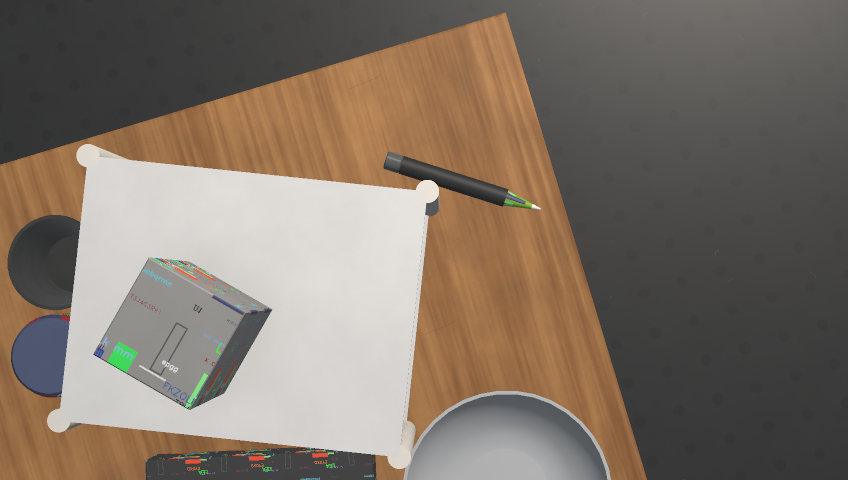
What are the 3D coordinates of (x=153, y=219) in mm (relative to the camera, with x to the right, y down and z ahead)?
(-204, -15, 1482)

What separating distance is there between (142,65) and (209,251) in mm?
993

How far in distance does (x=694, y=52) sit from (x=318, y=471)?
955mm

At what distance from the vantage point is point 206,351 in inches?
50.16

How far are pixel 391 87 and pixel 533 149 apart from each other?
5.46 inches

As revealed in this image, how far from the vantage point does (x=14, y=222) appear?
5.779 ft

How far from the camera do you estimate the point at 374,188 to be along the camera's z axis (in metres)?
1.482

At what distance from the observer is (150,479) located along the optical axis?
5.534 ft

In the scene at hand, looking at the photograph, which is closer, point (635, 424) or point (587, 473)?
point (587, 473)

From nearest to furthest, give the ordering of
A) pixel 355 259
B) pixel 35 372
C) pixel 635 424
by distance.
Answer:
pixel 355 259 < pixel 35 372 < pixel 635 424

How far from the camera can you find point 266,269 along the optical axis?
1.481 m

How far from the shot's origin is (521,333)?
175.5 centimetres

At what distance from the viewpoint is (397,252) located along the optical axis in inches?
58.28

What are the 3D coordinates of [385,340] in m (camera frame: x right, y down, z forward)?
(-0.029, 0.076, 1.479)

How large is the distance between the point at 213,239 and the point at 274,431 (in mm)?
152

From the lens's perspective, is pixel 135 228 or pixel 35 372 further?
pixel 35 372

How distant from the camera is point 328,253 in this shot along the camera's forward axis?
1.481 meters

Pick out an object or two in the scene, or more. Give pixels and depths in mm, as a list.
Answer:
- box (182, 331): 1274 mm
- cup (45, 261): 1752 mm
